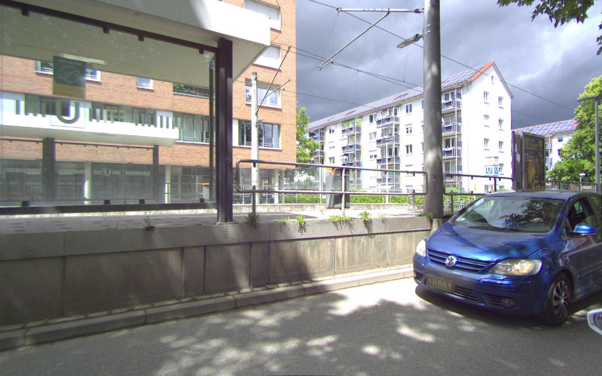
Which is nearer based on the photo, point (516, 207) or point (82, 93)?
point (82, 93)

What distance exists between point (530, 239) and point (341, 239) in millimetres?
2583

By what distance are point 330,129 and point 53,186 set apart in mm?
55750

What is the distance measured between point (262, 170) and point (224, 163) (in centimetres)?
1916

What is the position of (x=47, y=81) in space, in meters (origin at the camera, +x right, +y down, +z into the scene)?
(-2.78, -1.13, 3.35)

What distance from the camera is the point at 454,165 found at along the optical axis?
36006mm

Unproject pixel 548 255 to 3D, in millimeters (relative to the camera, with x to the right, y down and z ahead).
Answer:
(3110, 797, 3919)

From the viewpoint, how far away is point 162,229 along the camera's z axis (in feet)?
12.4

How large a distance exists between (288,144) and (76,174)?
782 inches

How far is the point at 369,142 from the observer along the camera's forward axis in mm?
49095

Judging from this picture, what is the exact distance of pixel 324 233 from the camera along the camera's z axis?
4.99 metres

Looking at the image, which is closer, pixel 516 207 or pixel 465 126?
pixel 516 207

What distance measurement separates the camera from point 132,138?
146 inches

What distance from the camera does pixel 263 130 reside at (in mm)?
24703

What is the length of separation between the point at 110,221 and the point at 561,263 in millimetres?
5876

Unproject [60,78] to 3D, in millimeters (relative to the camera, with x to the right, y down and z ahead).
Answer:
(-2717, -1208, 3458)

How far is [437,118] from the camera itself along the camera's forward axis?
21.3 ft

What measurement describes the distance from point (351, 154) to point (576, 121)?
37.4 meters

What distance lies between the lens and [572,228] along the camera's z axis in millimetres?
4153

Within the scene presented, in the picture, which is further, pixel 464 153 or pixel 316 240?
pixel 464 153

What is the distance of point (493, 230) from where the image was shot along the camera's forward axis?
452cm

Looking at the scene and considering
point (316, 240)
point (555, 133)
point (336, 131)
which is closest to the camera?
point (316, 240)

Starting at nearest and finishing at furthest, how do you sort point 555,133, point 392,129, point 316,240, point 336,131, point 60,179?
point 60,179 < point 316,240 < point 392,129 < point 336,131 < point 555,133
